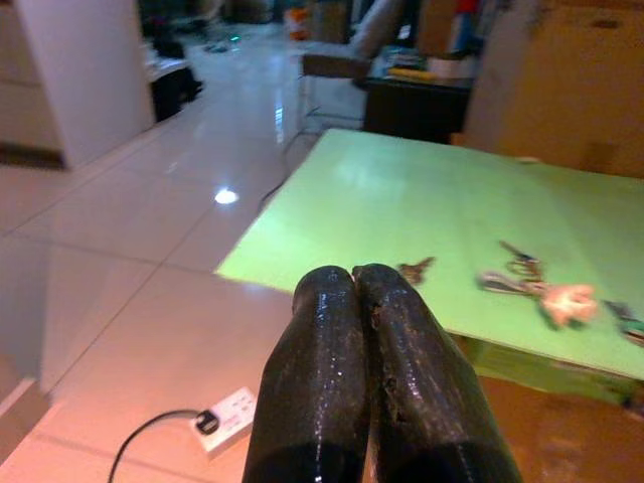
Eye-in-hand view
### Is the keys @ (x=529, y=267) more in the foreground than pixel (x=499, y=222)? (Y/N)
Y

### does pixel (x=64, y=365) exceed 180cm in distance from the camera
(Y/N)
N

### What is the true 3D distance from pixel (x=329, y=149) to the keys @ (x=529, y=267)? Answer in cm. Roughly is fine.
I'd say 35cm.

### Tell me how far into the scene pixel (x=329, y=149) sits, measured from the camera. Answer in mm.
637mm.

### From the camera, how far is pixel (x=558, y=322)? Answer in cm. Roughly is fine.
About 33cm.

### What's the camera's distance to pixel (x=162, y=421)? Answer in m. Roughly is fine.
It's about 0.81m away.

